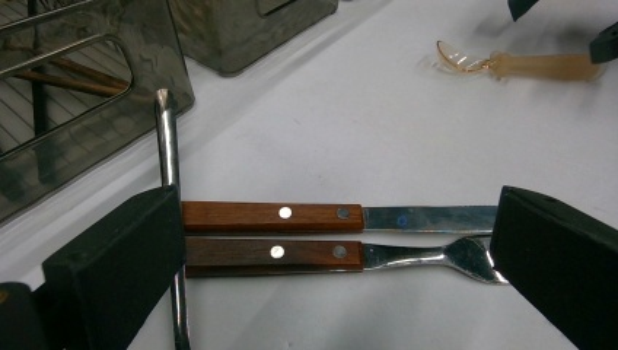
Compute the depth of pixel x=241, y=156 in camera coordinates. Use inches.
7.2 inches.
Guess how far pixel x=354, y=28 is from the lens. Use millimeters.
285 millimeters.
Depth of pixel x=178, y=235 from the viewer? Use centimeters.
8.0 centimeters.
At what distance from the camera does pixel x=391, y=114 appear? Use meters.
0.213 meters.
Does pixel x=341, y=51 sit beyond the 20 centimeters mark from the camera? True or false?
True.
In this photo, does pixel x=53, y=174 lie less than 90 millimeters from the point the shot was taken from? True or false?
False.
